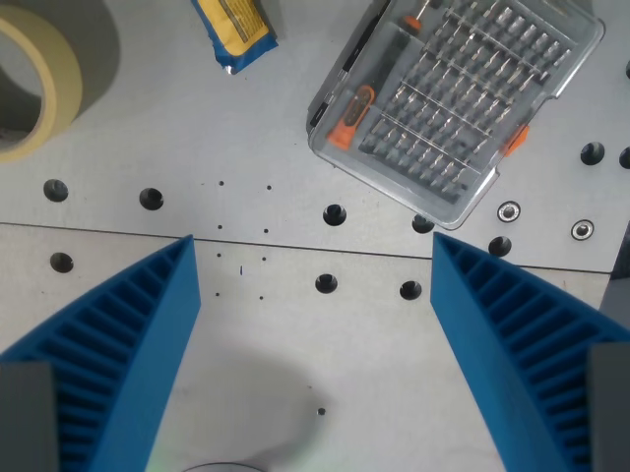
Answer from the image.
[INFO] the blue bag @ (235, 30) observed depth (centimetres): 37.8
[INFO] estimated depth of point (598, 270) (centimetres): 48.4
[INFO] depth at point (479, 105) (centimetres): 41.0
